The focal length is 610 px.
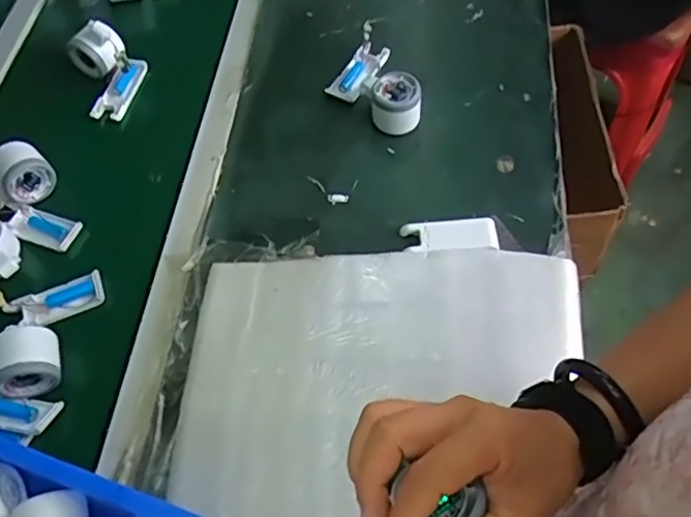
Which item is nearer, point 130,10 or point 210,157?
point 210,157

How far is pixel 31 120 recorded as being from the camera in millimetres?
803

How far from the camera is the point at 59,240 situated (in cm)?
69.6

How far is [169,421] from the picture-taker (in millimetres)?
578

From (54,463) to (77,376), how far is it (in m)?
0.142

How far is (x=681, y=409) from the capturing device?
281mm

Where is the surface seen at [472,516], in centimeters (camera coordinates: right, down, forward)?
(6.2, 12.7, 30.0)

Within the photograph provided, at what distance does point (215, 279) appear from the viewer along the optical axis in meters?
0.651

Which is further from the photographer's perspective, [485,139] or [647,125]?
[647,125]

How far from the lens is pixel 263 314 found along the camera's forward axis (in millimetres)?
621

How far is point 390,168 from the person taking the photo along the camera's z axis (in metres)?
0.727

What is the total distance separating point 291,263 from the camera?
654 millimetres

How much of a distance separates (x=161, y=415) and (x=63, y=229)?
0.866 ft

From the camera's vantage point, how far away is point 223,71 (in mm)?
812

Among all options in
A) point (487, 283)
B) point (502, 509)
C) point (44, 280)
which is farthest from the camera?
point (44, 280)

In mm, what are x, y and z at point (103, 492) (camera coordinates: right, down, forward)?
(-193, 187, 486)

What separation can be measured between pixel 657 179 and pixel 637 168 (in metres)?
0.073

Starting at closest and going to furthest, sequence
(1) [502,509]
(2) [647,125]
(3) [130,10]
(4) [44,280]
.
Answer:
(1) [502,509]
(4) [44,280]
(3) [130,10]
(2) [647,125]

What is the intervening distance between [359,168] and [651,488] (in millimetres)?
513

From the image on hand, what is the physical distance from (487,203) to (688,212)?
44.03 inches

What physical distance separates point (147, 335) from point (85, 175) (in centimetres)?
24.5

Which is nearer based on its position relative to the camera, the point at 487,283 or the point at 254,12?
the point at 487,283

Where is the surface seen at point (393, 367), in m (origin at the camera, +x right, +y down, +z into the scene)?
(0.047, 0.107, 0.597)
